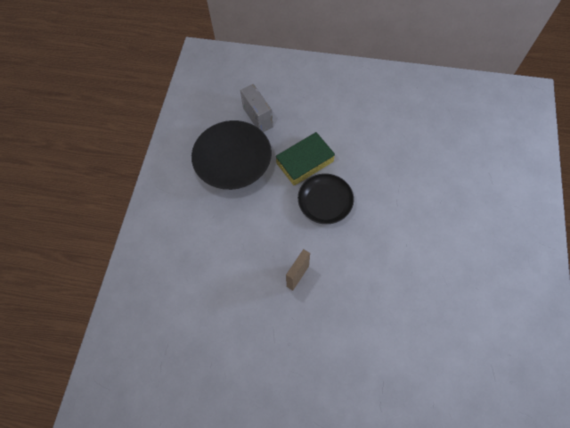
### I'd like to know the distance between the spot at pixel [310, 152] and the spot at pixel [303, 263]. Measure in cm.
About 24.4 cm

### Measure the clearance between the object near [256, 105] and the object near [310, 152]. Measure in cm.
About 7.4 cm

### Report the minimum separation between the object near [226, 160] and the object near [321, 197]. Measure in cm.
About 7.2 cm

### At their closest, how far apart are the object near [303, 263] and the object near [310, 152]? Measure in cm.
About 15.6 cm

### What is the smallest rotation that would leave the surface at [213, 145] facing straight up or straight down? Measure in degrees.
About 42°

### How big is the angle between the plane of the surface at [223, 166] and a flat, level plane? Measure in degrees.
About 0°

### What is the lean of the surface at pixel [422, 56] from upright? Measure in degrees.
About 0°

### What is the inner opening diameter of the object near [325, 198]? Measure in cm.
About 10.1 cm

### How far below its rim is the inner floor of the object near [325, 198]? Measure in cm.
About 1.5 cm

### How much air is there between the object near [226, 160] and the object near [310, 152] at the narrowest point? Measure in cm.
About 1.2 cm

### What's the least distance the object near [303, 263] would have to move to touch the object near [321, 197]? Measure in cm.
About 7.6 cm

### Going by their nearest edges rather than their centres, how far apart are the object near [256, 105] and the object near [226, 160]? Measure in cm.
About 1.1 cm

